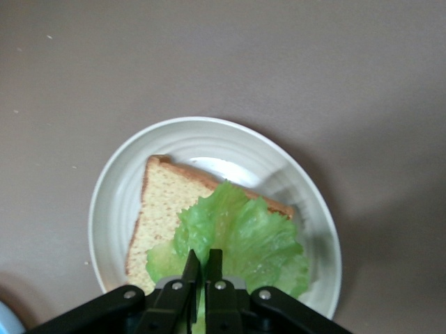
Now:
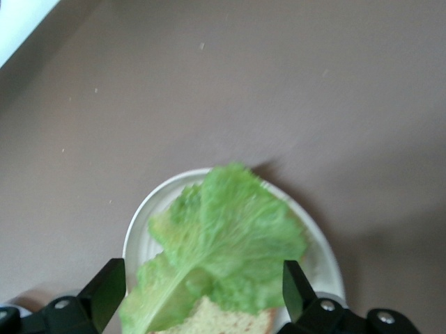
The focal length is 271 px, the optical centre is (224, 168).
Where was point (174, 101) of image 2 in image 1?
[141, 42]
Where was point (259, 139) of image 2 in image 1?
[242, 81]
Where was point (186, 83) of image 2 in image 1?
[154, 19]
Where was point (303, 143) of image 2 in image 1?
[293, 82]
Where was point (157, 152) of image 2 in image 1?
[123, 105]
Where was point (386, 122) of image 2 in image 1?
[390, 50]
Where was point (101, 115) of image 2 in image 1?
[56, 66]
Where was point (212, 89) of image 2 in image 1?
[186, 24]
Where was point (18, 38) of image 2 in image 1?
out of view
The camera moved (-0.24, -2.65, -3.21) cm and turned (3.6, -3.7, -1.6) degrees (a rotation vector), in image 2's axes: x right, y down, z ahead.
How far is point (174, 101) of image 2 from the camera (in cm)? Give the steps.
Match in image 1: (141, 42)
Lens distortion: small
Without the rotation = (141, 42) rotated by (-3.6, 3.7, 1.6) degrees = (165, 62)
Parallax in y = 62 - 101 = -39 px
Pixels from centre = 62 - 168 = -106 px
Depth = (focal length * move down - pixels from centre * move ahead) / parallax = (271 * (-2.65) - (-106) * (-3.21)) / (-39) = (-718.15 - 340.26) / (-39) = -1058.41 / (-39) = 27.1 cm
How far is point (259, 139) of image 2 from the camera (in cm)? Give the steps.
Match in image 1: (242, 81)
Lens distortion: small
Without the rotation = (242, 81) rotated by (-3.6, 3.7, 1.6) degrees = (261, 100)
Parallax in y = 100 - 139 = -39 px
Pixels from centre = 100 - 168 = -68 px
Depth = (focal length * move down - pixels from centre * move ahead) / parallax = (271 * (-2.65) - (-68) * (-3.21)) / (-39) = (-718.15 - 218.28) / (-39) = -936.43 / (-39) = 24.0 cm
